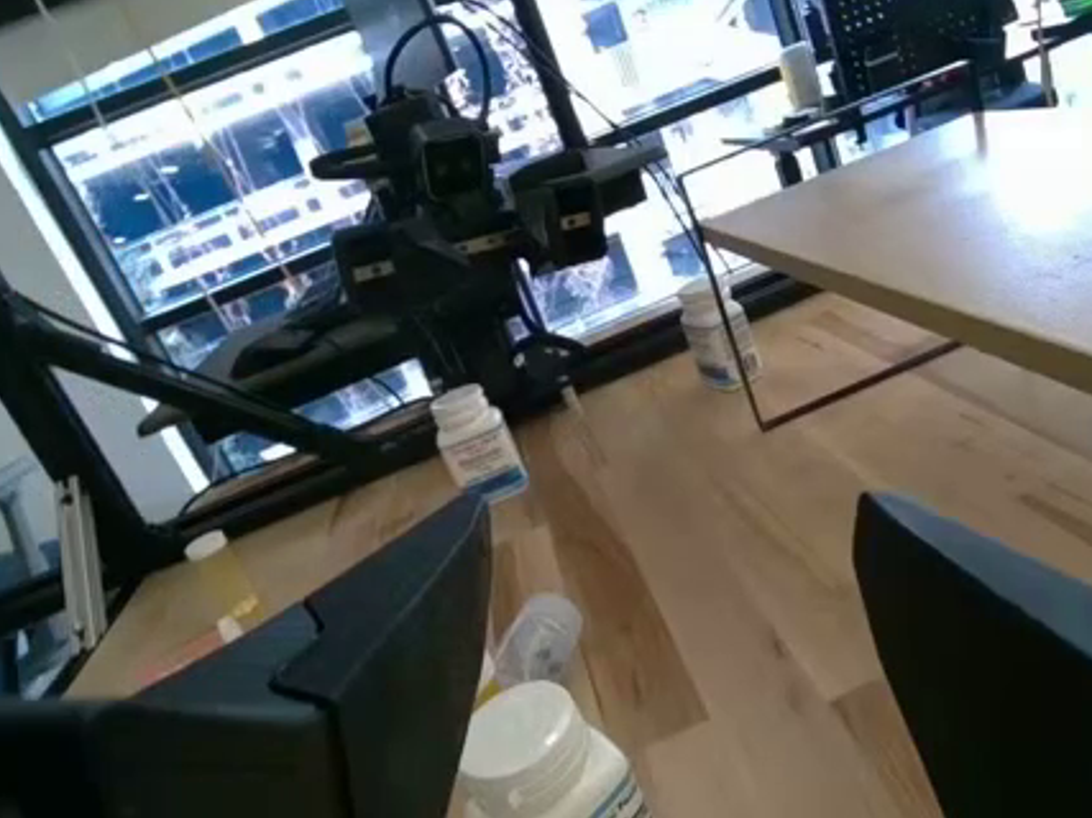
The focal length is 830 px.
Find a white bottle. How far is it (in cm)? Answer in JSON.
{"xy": [474, 435], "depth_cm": 59.9}
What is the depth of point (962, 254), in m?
0.304
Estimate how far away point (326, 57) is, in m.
2.552
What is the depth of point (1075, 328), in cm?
21.9
